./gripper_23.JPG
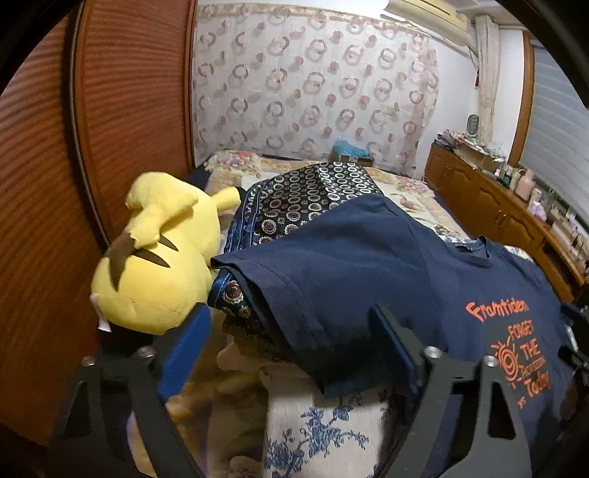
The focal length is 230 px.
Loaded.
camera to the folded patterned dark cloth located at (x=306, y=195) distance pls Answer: About 27.1 cm.
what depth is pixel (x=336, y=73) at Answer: Around 145.5 cm.
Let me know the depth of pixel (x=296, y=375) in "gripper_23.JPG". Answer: I'd estimate 17.2 cm.
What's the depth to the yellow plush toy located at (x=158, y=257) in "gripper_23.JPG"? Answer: It's roughly 35.7 cm from the lens.
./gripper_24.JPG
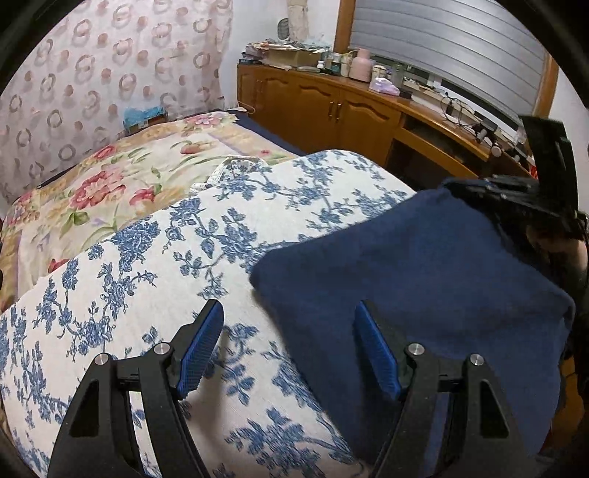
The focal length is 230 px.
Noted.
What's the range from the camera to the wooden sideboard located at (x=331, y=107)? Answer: Somewhere near 110.8 cm.
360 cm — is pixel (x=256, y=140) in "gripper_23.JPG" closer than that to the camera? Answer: yes
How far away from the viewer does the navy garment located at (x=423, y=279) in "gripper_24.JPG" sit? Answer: Close to 14.8 cm.
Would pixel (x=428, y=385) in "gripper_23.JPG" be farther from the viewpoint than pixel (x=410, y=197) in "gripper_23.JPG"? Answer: no
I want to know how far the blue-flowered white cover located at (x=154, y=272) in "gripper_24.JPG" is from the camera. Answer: That's 14.4 cm.
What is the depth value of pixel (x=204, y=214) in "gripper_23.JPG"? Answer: The camera is 51.4 cm from pixel (x=204, y=214) in "gripper_23.JPG".
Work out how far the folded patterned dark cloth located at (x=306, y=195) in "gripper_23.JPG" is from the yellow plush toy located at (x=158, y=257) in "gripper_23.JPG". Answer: About 27.8 cm apart.
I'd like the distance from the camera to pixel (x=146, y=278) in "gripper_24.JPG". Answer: 14.0 cm, roughly.
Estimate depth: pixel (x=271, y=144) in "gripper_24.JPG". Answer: Roughly 84.9 cm from the viewpoint.
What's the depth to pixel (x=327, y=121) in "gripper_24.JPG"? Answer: I'd estimate 118.5 cm.
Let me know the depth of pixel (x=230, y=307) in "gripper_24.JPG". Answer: It's about 13.6 cm away.
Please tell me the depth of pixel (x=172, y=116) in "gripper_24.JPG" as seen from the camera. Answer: It's 140.9 cm away.
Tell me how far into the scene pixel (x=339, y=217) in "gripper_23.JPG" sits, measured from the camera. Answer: Estimated at 21.5 cm.
